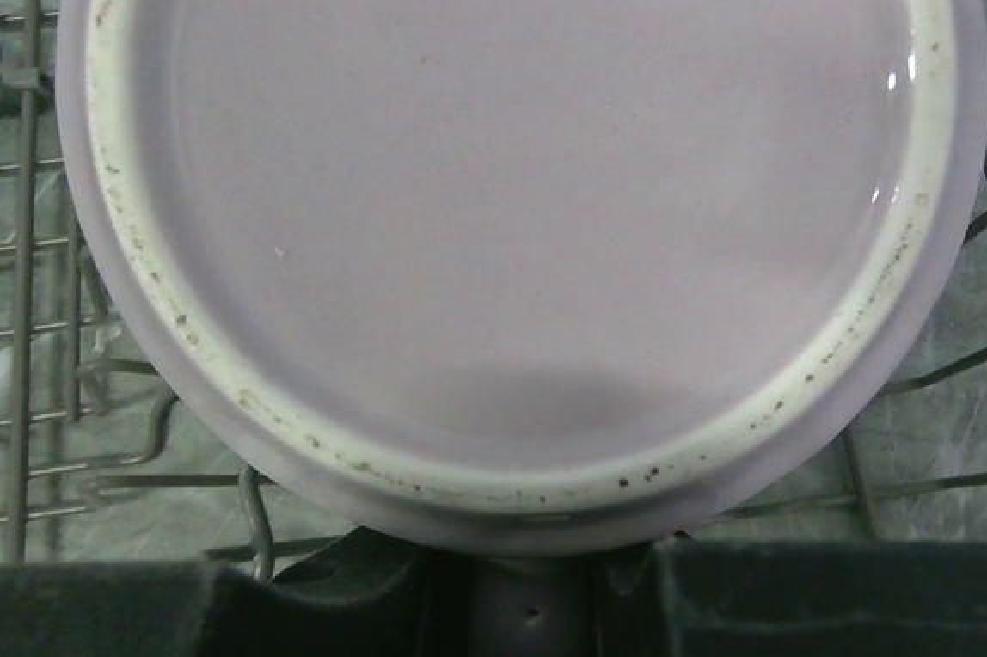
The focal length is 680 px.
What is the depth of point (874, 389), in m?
0.074
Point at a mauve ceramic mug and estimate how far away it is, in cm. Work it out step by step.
Position in the image: (516, 217)
Edge pixels: (95, 256), (955, 256)
Size in the image = 955 − 95 = 860 px
Real size ≈ 9.3 cm
Distance = focal length × real size / size in the image = 680 × 9.3 / 860 = 7.4 cm
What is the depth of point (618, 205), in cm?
7.3
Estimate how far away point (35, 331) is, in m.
0.211
